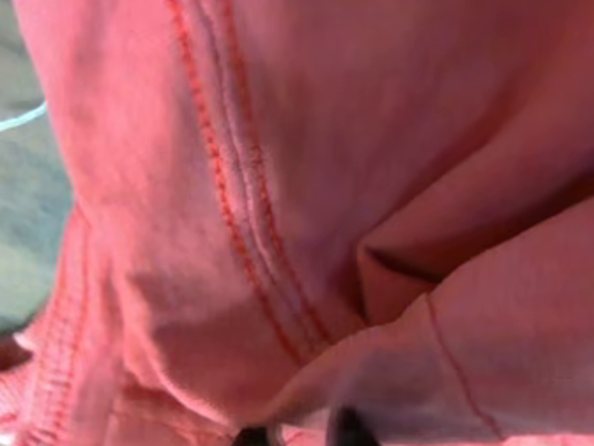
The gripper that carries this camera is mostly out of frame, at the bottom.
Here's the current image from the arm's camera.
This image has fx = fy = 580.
Operator: I'm trying to aim at the red cloth near <464, 146> — tell me the sideways and up/down shift. No need to be exact.
Robot: The move is 3 cm right and 4 cm up.
